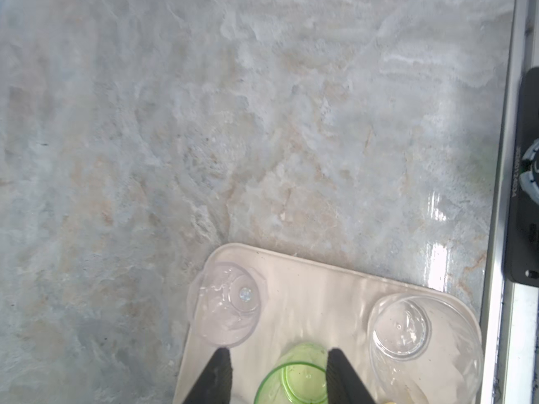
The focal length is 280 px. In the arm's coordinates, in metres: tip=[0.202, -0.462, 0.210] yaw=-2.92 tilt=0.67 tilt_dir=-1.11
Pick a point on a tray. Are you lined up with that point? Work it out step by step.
Tray: at (319, 283)
Going straight down, the gripper lands at: (318, 291)
Offset right in the picture ≈ 0.002 m
Offset up in the picture ≈ 0.007 m
Picture right, in the arm's axes = (cos(yaw), sin(yaw)) = (cos(-2.92), sin(-2.92)) = (-0.976, -0.220)
Picture up, in the arm's axes = (-sin(yaw), cos(yaw)) = (0.220, -0.976)
Move = offset right · picture right + offset up · picture up = 0.002 · (-0.976, -0.220) + 0.007 · (0.220, -0.976) = (0.000, -0.007) m
Target = tip + move = (0.202, -0.462) + (0.000, -0.007) = (0.202, -0.469) m
Length of the move = √(0.000² + (-0.007)²) = 0.007 m
Lined up (within 0.02 m)? 0.007 < 0.02, so yes
